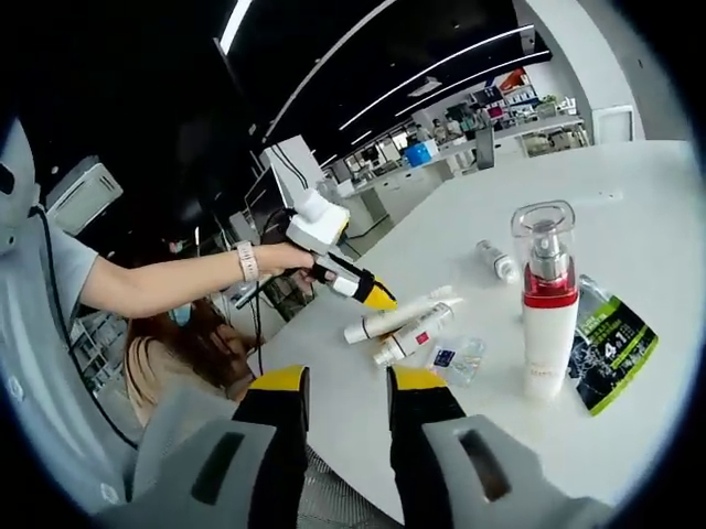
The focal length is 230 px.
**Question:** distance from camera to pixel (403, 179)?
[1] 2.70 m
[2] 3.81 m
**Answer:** [1]

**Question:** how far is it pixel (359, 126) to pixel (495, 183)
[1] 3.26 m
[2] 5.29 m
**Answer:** [2]

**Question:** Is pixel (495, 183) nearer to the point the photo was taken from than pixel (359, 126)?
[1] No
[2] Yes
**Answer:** [2]

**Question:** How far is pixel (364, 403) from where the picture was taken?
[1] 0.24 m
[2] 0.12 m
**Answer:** [1]

